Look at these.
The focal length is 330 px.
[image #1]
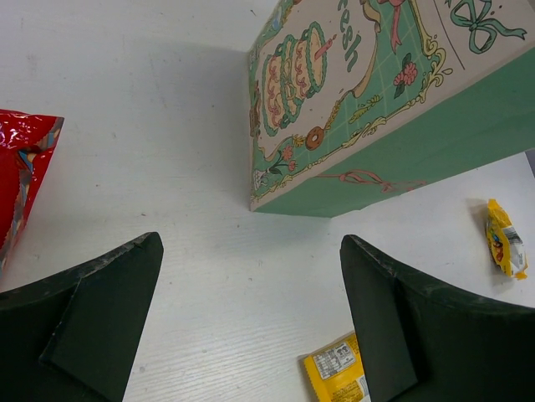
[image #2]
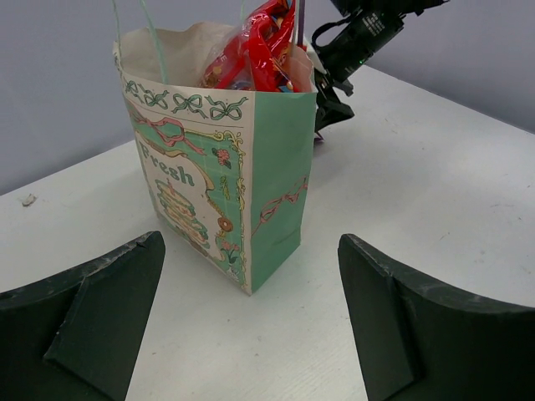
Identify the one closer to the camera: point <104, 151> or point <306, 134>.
Point <306, 134>
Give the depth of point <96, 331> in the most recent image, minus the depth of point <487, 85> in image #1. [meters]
-0.063 meters
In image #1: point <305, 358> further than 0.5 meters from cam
No
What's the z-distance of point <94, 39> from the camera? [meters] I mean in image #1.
Around 0.330 meters
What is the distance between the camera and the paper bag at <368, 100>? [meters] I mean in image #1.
Around 0.213 meters
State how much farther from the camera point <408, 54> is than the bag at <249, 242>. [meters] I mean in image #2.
Around 0.457 meters
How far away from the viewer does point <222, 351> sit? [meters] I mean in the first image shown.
Around 0.304 meters
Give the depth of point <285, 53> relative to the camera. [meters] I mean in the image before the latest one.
Around 0.318 meters
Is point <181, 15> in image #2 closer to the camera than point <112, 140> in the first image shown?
No
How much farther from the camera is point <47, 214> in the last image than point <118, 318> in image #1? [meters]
0.446 meters
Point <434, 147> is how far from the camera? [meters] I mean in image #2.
Around 0.608 meters
